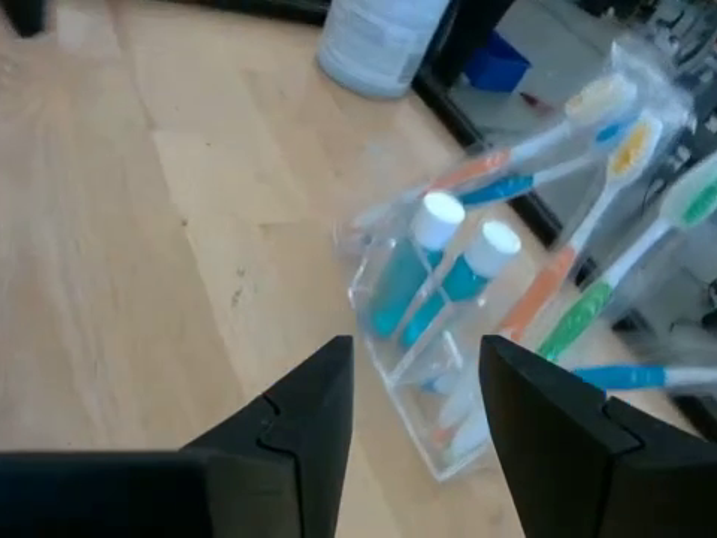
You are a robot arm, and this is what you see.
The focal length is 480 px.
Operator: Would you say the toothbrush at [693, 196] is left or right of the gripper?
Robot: The toothbrush at [693, 196]? right.
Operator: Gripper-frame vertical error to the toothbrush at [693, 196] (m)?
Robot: Just 0.019 m up.
